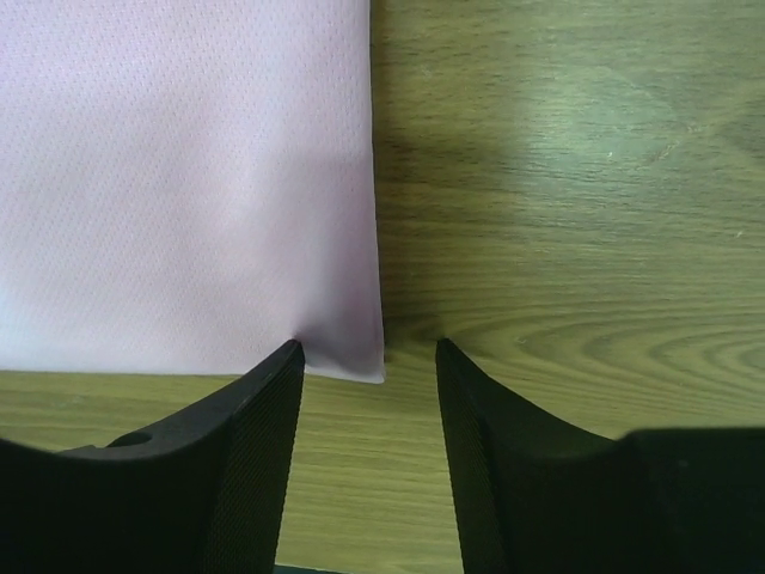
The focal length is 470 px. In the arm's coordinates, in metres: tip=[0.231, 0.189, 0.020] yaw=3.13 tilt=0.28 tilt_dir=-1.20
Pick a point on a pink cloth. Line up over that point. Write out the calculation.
Pink cloth: pixel (187, 197)
Spot straight below the gripper: (369, 344)
Gap right in the picture ≈ -0.047 m
Gap up in the picture ≈ 0.050 m
Picture right, in the arm's axes = (cos(yaw), sin(yaw)) = (cos(3.13), sin(3.13)) = (-1.000, 0.012)
Picture up, in the arm's axes = (-sin(yaw), cos(yaw)) = (-0.012, -1.000)
Move = gap right × picture right + gap up × picture up = -0.047 × (-1.000, 0.012) + 0.050 × (-0.012, -1.000) = (0.046, -0.051) m
New position = tip + move = (0.231, 0.189) + (0.046, -0.051) = (0.277, 0.138) m
Length of the move = √(0.046² + (-0.051)²) = 0.069 m
Lined up before moving (within 0.02 m)? 0.069 ≥ 0.02, so no
